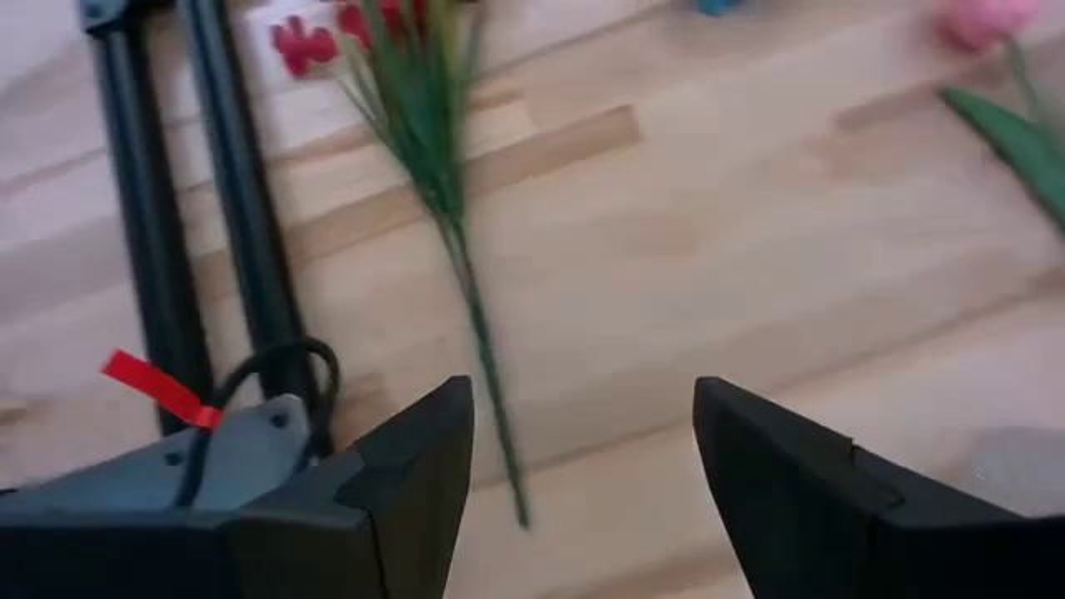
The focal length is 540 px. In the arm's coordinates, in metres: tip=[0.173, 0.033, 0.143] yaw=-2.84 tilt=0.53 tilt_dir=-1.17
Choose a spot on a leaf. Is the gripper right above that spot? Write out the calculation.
Leaf: at (1019, 140)
Where the gripper would land: (579, 401)
Gap right in the image ≈ 0.218 m
Gap up in the image ≈ 0.126 m
Image right, in the arm's axes = (cos(yaw), sin(yaw)) = (cos(-2.84), sin(-2.84)) = (-0.955, -0.297)
Image up, in the arm's axes = (-sin(yaw), cos(yaw)) = (0.297, -0.955)
Move = gap right * image right + gap up * image up = 0.218 * (-0.955, -0.297) + 0.126 * (0.297, -0.955) = (-0.171, -0.185) m
New position = tip + move = (0.173, 0.033) + (-0.171, -0.185) = (0.002, -0.152) m
Length of the move = sqrt((-0.171)^2 + (-0.185)^2) = 0.252 m
Lined up (within 0.02 m)? 0.252 >= 0.02, so no
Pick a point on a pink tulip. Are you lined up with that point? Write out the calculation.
Pink tulip: at (970, 32)
Where the gripper would land: (579, 401)
Gap right in the image ≈ 0.202 m
Gap up in the image ≈ 0.183 m
Image right, in the arm's axes = (cos(yaw), sin(yaw)) = (cos(-2.84), sin(-2.84)) = (-0.955, -0.297)
Image up, in the arm's axes = (-sin(yaw), cos(yaw)) = (0.297, -0.955)
Move = gap right * image right + gap up * image up = 0.202 * (-0.955, -0.297) + 0.183 * (0.297, -0.955) = (-0.139, -0.235) m
New position = tip + move = (0.173, 0.033) + (-0.139, -0.235) = (0.034, -0.202) m
Length of the move = sqrt((-0.139)^2 + (-0.235)^2) = 0.273 m
Lined up (within 0.02 m)? 0.273 >= 0.02, so no
